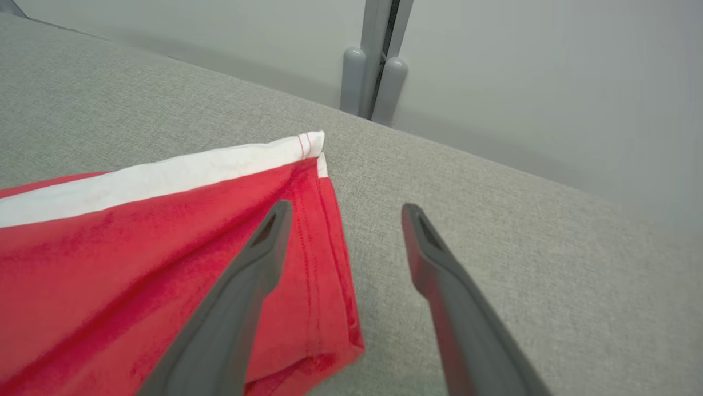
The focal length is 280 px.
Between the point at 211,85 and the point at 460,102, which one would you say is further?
the point at 460,102

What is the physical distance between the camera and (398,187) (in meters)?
0.206

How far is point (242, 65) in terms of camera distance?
551mm

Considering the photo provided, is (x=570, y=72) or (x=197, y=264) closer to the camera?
(x=197, y=264)

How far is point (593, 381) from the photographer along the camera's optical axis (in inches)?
6.07

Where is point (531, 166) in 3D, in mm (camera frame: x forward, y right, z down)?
(539, 350, -62)

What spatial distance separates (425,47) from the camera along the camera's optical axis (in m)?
0.423

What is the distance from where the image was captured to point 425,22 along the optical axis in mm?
392

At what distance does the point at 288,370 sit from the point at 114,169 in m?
0.172

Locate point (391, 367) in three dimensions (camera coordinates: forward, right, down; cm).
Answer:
(14.6, 2.1, 8.9)

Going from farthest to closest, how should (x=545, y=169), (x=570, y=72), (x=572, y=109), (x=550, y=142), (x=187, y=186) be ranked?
1. (x=545, y=169)
2. (x=550, y=142)
3. (x=572, y=109)
4. (x=570, y=72)
5. (x=187, y=186)

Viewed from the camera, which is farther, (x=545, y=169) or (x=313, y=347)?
(x=545, y=169)

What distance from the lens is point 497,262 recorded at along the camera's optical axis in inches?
7.25

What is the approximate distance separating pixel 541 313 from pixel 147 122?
305mm

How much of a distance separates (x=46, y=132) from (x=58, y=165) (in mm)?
40

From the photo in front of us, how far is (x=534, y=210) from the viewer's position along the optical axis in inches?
8.39

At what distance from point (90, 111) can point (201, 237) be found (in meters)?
0.153

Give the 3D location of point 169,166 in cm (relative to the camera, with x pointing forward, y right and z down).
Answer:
(18.3, -12.1, -2.1)

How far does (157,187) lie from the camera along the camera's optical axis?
17.5 cm

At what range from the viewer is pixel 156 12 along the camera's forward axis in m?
0.504

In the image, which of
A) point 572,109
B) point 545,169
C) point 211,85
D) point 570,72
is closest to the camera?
point 211,85

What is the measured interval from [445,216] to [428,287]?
0.404ft
